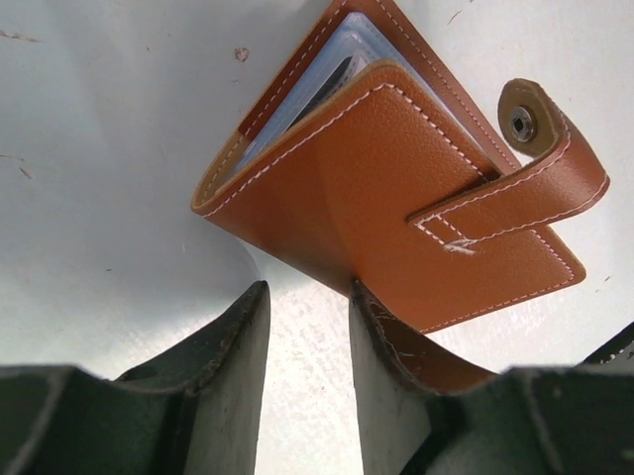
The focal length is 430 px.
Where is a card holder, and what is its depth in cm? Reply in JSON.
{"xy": [389, 198], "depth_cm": 11.1}
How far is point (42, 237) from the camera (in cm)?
11.7
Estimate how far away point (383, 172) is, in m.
0.10
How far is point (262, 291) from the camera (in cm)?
13.1
